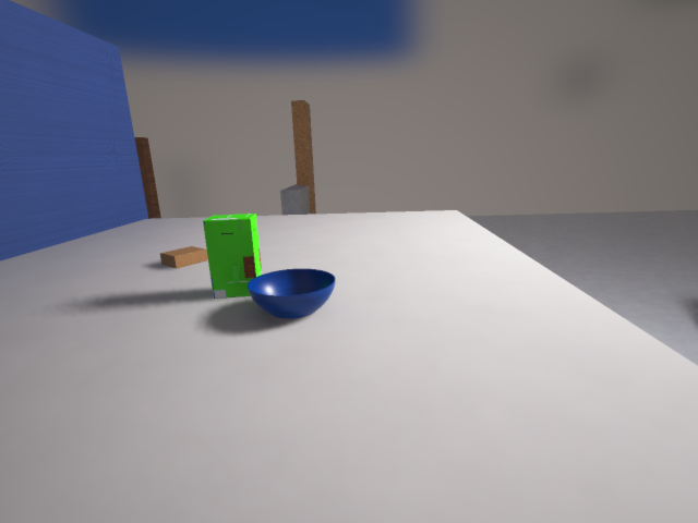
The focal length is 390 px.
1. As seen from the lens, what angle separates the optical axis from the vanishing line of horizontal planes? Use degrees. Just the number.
15
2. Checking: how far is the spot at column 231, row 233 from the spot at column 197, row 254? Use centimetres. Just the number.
20.1
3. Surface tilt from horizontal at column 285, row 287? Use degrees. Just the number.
54
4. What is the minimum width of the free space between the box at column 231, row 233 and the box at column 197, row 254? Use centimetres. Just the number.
13.4
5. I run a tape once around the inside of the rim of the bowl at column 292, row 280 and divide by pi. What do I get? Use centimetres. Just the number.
8.6
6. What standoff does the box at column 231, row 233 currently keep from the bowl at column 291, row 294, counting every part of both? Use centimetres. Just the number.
2.0
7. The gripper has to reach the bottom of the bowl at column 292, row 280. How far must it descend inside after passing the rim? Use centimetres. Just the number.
2.7
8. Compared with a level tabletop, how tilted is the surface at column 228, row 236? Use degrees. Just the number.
90
